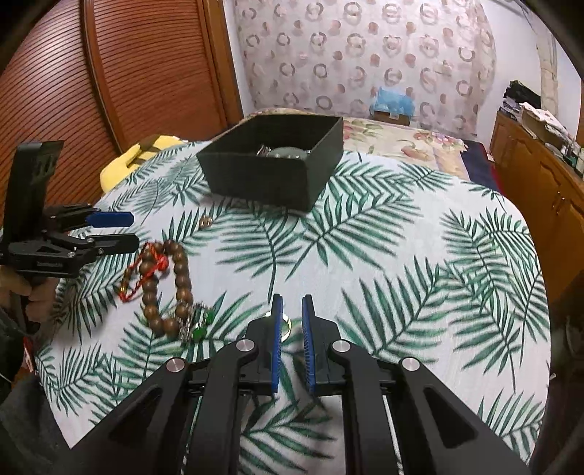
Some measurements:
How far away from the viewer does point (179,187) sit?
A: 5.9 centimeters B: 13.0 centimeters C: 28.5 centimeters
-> C: 28.5 centimeters
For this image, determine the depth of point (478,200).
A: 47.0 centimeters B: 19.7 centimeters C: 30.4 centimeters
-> B: 19.7 centimeters
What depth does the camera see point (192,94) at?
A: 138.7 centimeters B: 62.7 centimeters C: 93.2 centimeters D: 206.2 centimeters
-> C: 93.2 centimeters
